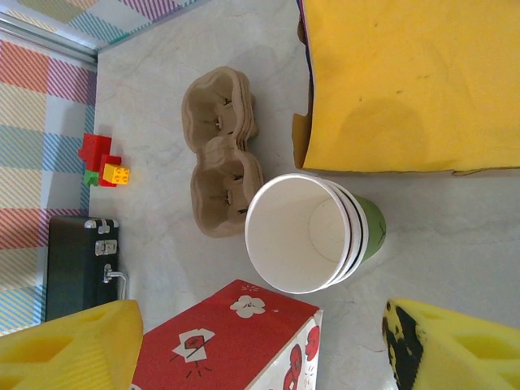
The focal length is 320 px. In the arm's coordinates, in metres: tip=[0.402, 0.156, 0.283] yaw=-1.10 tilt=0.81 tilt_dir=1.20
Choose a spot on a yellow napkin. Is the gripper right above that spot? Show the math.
Yellow napkin: pixel (418, 77)
Going straight down, the gripper lands at: (420, 254)
Error right in the image ≈ 0.015 m
Error up in the image ≈ 0.160 m
Image right, in the arm's axes = (cos(yaw), sin(yaw)) = (cos(-1.10), sin(-1.10)) = (0.454, -0.891)
Image up, in the arm's axes = (-sin(yaw), cos(yaw)) = (0.891, 0.454)
Move = error right × image right + error up × image up = 0.015 × (0.454, -0.891) + 0.160 × (0.891, 0.454) = (0.149, 0.059) m
Target = tip + move = (0.402, 0.156) + (0.149, 0.059) = (0.551, 0.215) m
Length of the move = √(0.149² + 0.059²) = 0.160 m
Lined up (within 0.02 m)? 0.160 ≥ 0.02, so no
